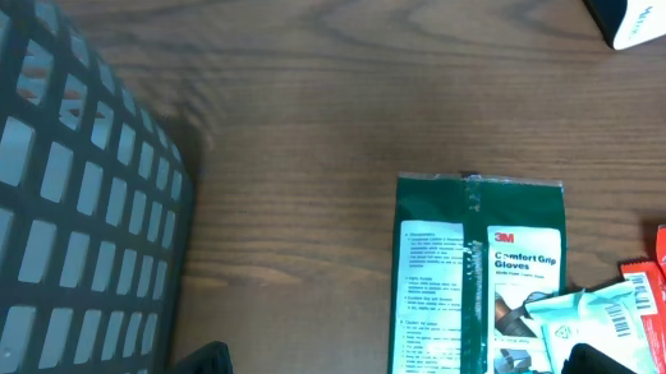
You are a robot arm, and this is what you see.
### Gripper's trailing side when heading for the green packet located at x=481, y=239, camera view: right or left?
left

### If the image were rotated 90 degrees clockwise, would the red packet located at x=642, y=272 be above or below the green packet located at x=481, y=239?
below

